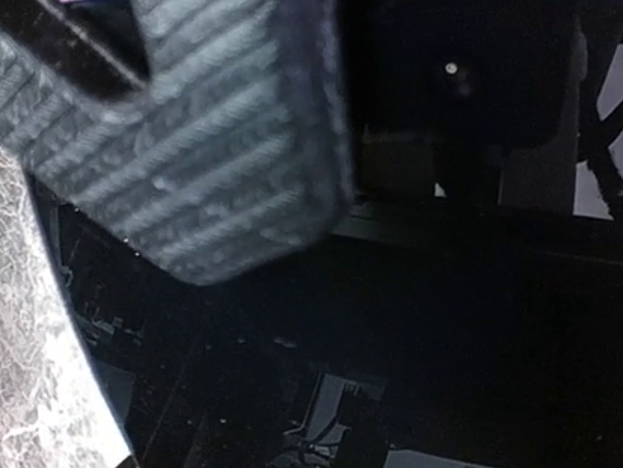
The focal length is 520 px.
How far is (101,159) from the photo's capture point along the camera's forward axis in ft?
0.117

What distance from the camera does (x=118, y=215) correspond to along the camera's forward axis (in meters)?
0.040

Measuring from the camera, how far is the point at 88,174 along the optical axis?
0.122ft

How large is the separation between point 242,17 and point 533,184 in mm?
37

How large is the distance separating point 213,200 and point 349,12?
17 mm

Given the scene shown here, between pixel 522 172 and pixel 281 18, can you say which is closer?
pixel 281 18

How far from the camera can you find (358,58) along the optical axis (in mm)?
39

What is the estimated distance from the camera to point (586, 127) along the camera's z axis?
45 mm

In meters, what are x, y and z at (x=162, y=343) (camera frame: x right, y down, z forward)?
(-0.023, 0.017, 0.077)

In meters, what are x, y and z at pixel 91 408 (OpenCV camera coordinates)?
(-0.077, 0.061, 0.164)

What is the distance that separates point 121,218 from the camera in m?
0.040

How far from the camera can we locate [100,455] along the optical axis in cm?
16.2

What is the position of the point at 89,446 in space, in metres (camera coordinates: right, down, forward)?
(-0.079, 0.075, 0.162)

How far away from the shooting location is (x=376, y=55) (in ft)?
0.129

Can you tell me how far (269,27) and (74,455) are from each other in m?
0.181

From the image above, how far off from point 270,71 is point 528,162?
3.1cm

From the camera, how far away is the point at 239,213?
3.7 cm

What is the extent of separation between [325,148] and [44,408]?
0.581 feet

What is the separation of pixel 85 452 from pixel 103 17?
170 millimetres
